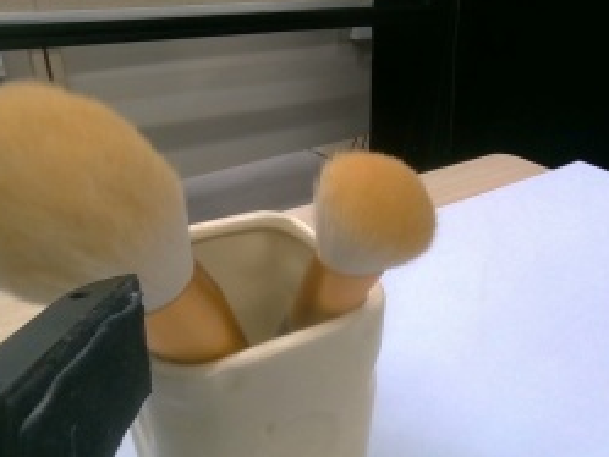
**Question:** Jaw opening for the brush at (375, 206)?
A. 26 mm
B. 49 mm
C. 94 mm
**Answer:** A

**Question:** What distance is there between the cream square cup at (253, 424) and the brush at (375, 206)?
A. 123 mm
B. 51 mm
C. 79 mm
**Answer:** C

